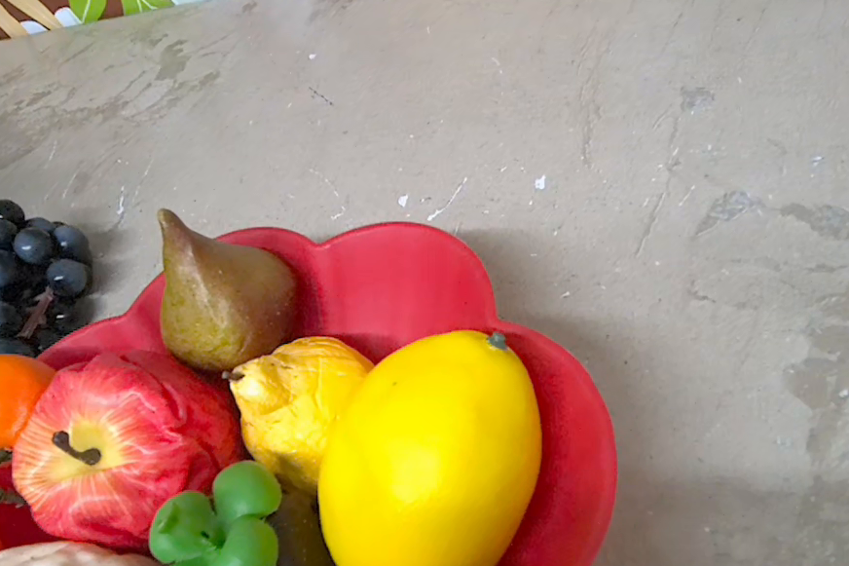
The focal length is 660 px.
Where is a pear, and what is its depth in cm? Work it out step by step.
Position in the image: (227, 315)
Edge pixels: (165, 291), (295, 289)
Apparent span = sqrt((295 - 165)^2 + (291 - 289)^2) = 130 px
Real span: about 4.7 cm
Distance = focal length * real span / apparent span = 660 * 4.7 / 130 = 23.9 cm
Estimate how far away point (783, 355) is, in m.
0.240
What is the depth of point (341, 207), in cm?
35.1
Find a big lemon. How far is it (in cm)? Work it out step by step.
Position in the image: (434, 440)
Edge pixels: (326, 448), (536, 480)
Apparent span = sqrt((536 - 326)^2 + (480 - 448)^2) = 212 px
Real span: about 6.3 cm
Distance = focal length * real span / apparent span = 660 * 6.3 / 212 = 19.6 cm
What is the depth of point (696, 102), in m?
0.320
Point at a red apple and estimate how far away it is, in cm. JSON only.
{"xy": [129, 436], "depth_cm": 21.5}
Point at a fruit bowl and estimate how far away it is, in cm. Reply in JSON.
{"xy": [395, 282], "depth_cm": 25.9}
